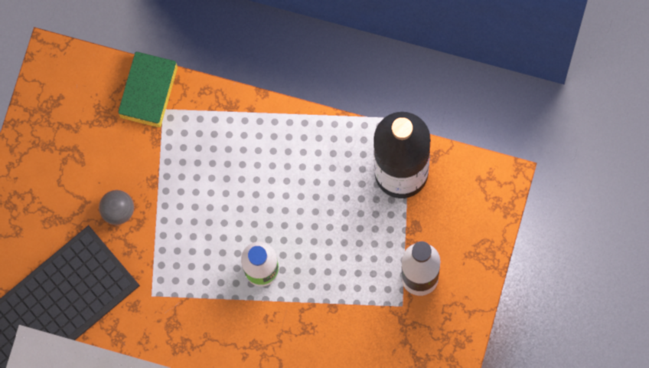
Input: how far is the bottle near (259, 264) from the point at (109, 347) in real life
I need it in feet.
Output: 1.0ft.
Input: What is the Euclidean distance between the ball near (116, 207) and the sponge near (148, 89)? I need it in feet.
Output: 0.7ft.
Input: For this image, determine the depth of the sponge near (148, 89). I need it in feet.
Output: 13.0ft.
